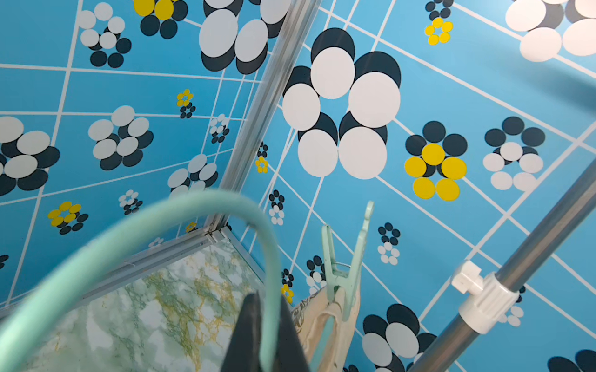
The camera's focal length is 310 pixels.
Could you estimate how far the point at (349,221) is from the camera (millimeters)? 638 millimetres
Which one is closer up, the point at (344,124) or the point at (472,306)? The point at (472,306)
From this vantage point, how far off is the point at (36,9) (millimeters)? 278 millimetres
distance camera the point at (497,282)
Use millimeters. 329 millimetres
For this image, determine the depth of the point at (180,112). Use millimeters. 521 millimetres
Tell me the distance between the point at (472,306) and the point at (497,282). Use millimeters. 33 millimetres
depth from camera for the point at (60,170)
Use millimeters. 417 millimetres
